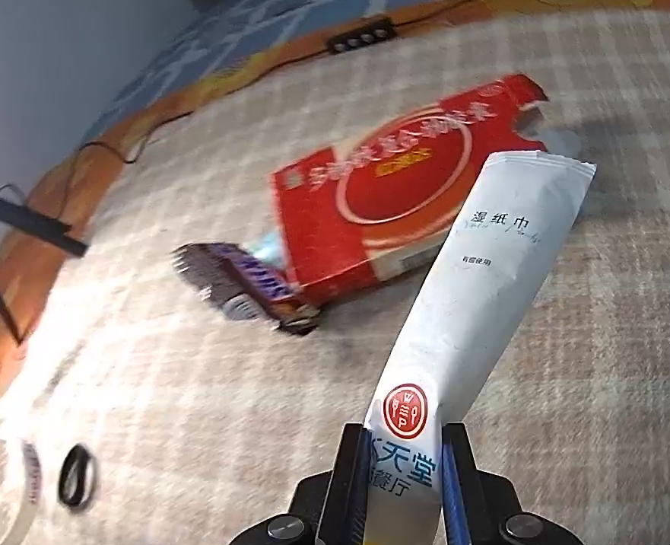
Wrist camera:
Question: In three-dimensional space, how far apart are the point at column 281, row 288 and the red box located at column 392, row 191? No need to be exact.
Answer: 0.07 m

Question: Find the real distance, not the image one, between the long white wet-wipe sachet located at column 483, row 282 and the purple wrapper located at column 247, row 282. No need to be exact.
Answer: 0.12 m

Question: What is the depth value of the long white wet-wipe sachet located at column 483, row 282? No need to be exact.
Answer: 0.12 m

